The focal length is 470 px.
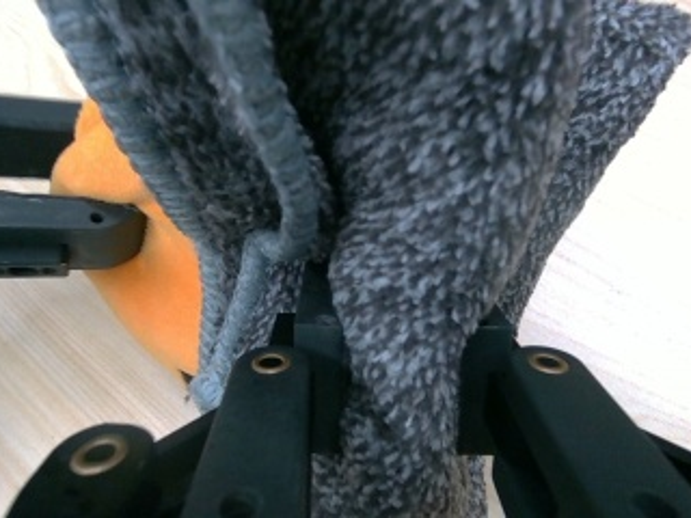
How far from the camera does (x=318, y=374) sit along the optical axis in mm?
73

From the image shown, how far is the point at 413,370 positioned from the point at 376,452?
0.015 m

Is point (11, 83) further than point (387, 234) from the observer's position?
Yes

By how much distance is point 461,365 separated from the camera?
75 mm

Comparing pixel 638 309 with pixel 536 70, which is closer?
pixel 536 70

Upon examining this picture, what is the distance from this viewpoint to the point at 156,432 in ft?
0.613

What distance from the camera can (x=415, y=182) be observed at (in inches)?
2.49

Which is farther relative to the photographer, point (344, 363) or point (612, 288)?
point (612, 288)

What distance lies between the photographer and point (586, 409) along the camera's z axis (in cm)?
6.1

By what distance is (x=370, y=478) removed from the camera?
0.073 meters

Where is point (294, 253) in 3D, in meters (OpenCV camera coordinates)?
(-0.009, -0.001, 0.081)

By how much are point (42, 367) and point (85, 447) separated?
179 millimetres

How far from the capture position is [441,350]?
6.9 centimetres

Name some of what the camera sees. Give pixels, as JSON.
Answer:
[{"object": "orange plush", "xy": [152, 292]}]

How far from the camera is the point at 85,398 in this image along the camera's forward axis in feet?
0.644

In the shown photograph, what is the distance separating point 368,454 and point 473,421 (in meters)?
0.018

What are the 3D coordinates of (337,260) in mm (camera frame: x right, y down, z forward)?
(-1, 0, 73)
